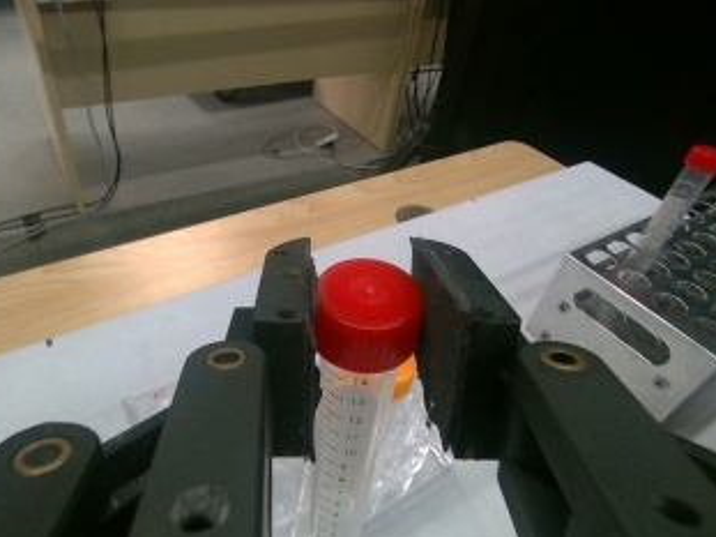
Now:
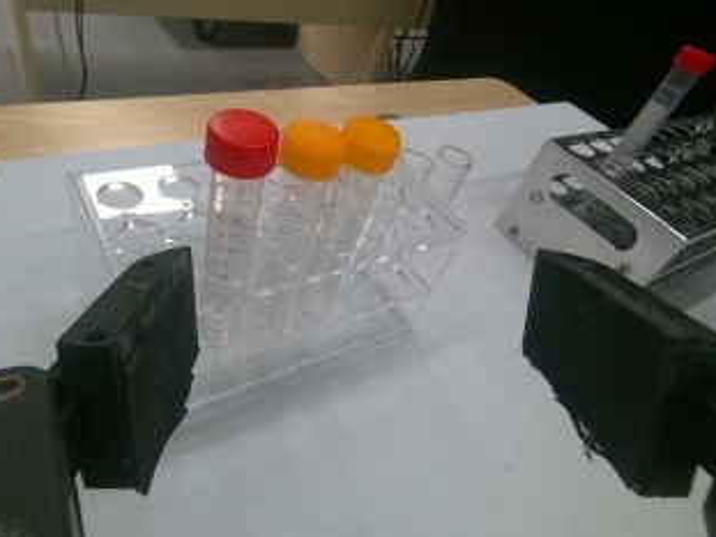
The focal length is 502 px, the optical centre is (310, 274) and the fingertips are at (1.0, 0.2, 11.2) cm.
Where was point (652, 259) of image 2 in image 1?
[688, 376]
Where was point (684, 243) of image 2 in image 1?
out of view
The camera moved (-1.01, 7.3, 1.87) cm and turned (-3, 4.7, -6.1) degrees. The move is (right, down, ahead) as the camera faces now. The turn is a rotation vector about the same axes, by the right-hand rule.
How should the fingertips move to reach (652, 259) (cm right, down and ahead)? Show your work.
Same point in image 1: (688, 376)
Lens distortion: small
Corrected for the turn = (688, 376) rotated by (3, -4.7, 6.1) degrees = (613, 379)
Shift in y = 379 - 259 = 120 px
Pixels from centre = 379 - 274 = 105 px
Depth = (focal length · move down - pixels from centre · move ahead) / shift = (502 · 7.3 - 105 · 1.87) / 120 = (3664.6 - 196.35) / 120 = 3468.25 / 120 = 28.9 cm
Right of the camera ≈ 20.0 cm
Down from the camera ≈ -0.9 cm
Offset = (right, down, depth) - fingertips = (20.0, -0.9, 28.9) - (1.0, 0.2, 11.2) = (19.0, -1.1, 17.7) cm
Between the fingers? no
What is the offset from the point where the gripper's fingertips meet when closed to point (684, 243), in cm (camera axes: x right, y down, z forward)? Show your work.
Same point in image 1: out of view, so can't triangulate
Depth by eye ≈ 27.1 cm
Right of the camera ≈ 20.5 cm
Down from the camera ≈ -1.7 cm
Offset = (right, down, depth) - fingertips = (20.5, -1.7, 27.1) - (1.0, 0.2, 11.2) = (19.5, -1.9, 15.9) cm
Between the fingers? no
